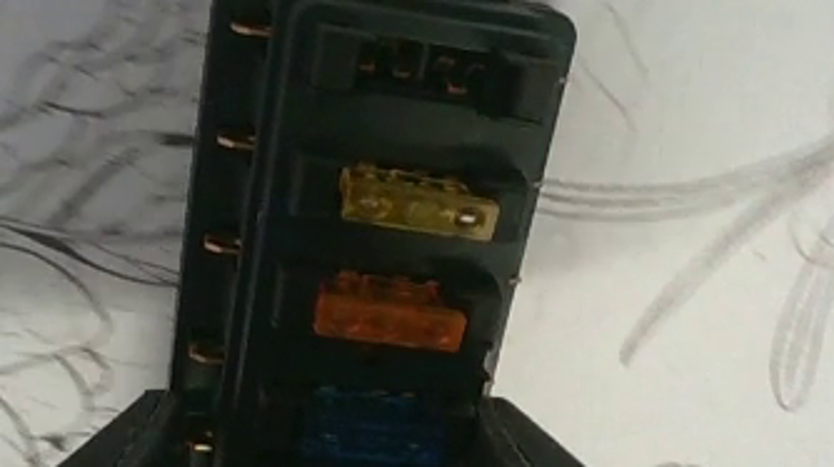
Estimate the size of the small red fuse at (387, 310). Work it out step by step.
Real size ≈ 1.9 cm
Edge pixels: (319, 303), (465, 320)
Apparent size = sqrt((465 - 319)^2 + (320 - 303)^2) = 147 px
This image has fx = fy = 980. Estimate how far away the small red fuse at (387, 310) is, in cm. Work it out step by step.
Depth = focal length * real size / apparent size = 980 * 1.9 / 147 = 12.7 cm
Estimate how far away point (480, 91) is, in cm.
12.4
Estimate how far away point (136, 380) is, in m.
0.18
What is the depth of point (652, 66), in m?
0.15
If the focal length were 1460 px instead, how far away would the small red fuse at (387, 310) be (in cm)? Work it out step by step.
Depth = focal length * real size / apparent size = 1460 * 1.9 / 147 = 18.9 cm
